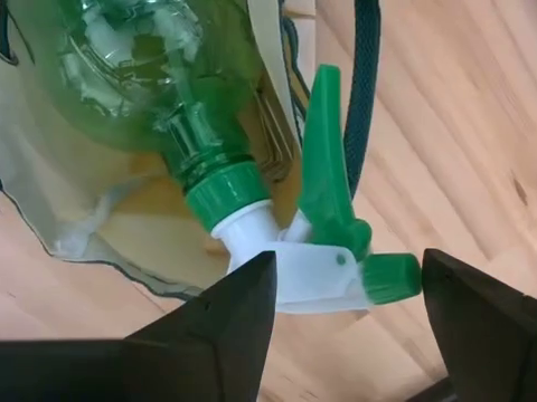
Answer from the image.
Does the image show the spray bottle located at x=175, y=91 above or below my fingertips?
Above.
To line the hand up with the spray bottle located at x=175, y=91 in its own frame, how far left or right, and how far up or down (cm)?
Left by 6.1 centimetres and up by 4.8 centimetres.
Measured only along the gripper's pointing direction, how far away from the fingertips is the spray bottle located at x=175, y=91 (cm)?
3.9 centimetres.
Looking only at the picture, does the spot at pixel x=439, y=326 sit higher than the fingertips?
No.
